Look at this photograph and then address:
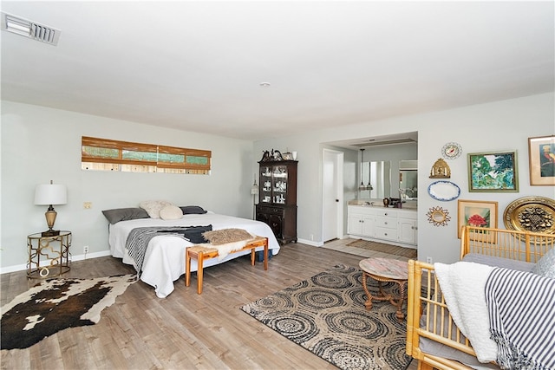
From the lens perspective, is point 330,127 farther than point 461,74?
Yes

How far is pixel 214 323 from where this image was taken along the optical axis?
236 centimetres

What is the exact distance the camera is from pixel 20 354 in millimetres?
1901

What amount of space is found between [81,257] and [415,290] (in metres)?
4.92

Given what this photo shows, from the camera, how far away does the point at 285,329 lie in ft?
7.50

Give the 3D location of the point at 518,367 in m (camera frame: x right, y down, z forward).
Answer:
(1.09, 0.83, 1.15)

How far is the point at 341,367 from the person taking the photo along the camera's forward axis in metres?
1.83

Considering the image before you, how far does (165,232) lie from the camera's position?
134 inches

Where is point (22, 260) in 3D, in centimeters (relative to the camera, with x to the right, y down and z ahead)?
(-375, 111, 371)

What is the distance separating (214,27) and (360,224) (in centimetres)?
528

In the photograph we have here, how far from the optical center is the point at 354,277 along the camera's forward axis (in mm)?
3568

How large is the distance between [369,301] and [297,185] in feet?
10.8

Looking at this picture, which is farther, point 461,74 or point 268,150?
point 268,150

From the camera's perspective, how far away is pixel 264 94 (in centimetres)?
313

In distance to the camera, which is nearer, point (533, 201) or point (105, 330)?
point (105, 330)

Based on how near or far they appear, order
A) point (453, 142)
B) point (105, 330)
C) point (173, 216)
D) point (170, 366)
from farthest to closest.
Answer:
1. point (173, 216)
2. point (453, 142)
3. point (105, 330)
4. point (170, 366)

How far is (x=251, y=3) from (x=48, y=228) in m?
4.35

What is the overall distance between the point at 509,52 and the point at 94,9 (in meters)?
3.13

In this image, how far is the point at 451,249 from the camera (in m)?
3.70

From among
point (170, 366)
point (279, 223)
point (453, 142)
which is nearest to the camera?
point (170, 366)

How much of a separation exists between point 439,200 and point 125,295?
14.4ft

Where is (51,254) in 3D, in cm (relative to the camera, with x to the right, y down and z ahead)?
(-352, 108, 394)

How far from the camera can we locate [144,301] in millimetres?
2781
